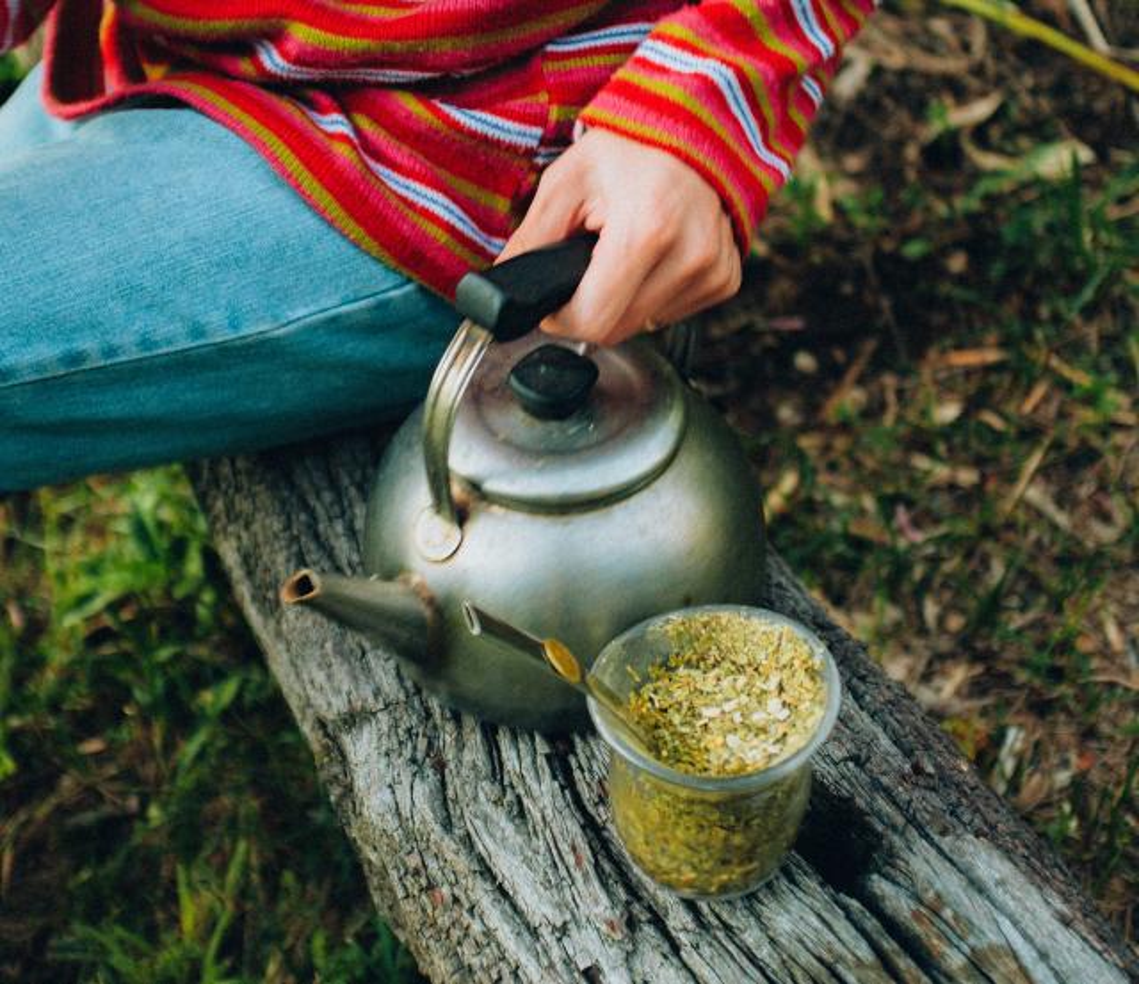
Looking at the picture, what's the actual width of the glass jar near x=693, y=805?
8.1 centimeters
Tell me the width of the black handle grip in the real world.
2.4 centimeters
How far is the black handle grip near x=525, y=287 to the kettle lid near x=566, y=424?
7.9 centimeters
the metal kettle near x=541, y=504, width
16.6 centimeters
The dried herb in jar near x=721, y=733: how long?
11.1 centimeters
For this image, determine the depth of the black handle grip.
69.1 centimeters
